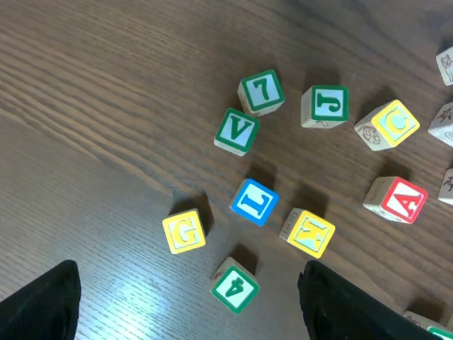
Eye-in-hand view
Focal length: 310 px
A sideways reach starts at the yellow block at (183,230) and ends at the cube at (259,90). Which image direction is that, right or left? right
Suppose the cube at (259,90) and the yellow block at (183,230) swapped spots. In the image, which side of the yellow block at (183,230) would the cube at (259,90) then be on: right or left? left
